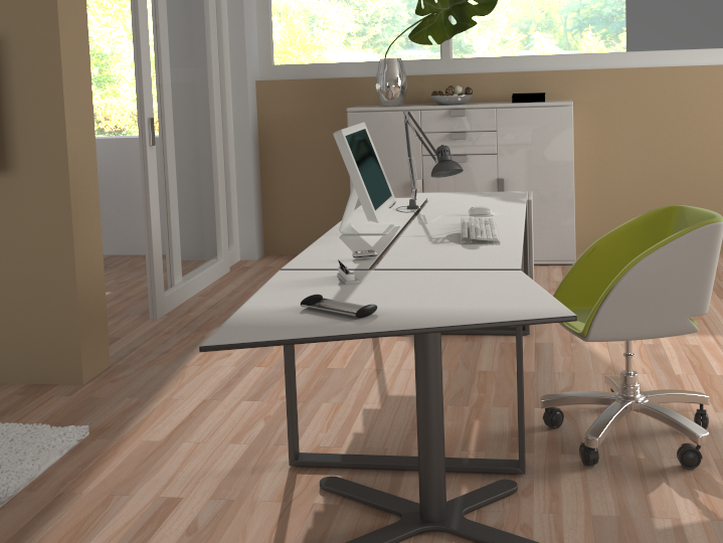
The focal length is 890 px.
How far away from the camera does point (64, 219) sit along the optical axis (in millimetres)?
3938

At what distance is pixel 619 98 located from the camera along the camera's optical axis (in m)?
5.96

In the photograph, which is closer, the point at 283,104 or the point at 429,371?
the point at 429,371

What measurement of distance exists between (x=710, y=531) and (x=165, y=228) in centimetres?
349

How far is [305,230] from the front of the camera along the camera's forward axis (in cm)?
662

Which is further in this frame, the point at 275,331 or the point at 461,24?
the point at 461,24

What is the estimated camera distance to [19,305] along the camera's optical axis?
13.4ft

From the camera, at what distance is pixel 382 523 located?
2.77m

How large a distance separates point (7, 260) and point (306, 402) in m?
1.50

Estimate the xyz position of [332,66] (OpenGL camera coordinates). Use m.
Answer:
(-0.22, 1.50, -6.39)

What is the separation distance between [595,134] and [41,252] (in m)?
3.77

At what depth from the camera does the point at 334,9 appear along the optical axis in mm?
6312

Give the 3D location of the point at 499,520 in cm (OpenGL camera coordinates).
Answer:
(41, -73, -275)

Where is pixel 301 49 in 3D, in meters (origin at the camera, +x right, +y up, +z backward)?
(-0.45, 1.64, -6.42)

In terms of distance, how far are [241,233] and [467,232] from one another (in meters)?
3.44

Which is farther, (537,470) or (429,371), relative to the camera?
(537,470)

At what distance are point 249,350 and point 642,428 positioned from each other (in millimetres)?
1959

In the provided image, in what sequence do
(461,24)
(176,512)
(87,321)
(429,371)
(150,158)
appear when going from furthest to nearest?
(461,24)
(150,158)
(87,321)
(176,512)
(429,371)

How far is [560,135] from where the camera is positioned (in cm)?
573

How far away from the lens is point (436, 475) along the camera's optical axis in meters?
2.69

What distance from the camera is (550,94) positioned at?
6044 mm

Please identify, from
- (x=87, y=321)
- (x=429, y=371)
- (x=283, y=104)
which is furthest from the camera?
(x=283, y=104)

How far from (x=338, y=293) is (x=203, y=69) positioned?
3462 mm
